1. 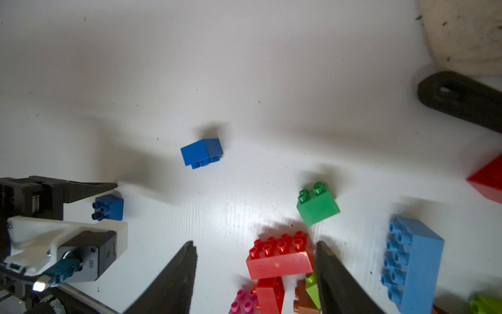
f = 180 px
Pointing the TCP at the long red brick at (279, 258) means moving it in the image down.
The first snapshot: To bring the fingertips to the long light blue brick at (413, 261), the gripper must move 120 millimetres to the right, 41 millimetres down and 24 millimetres forward.
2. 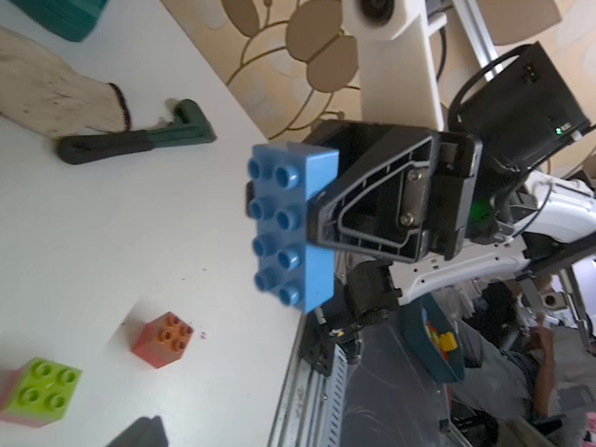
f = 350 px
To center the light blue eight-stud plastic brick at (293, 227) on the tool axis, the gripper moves 15 millimetres to the left and 28 millimetres up.
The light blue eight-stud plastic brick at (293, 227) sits 143 millimetres from the camera.
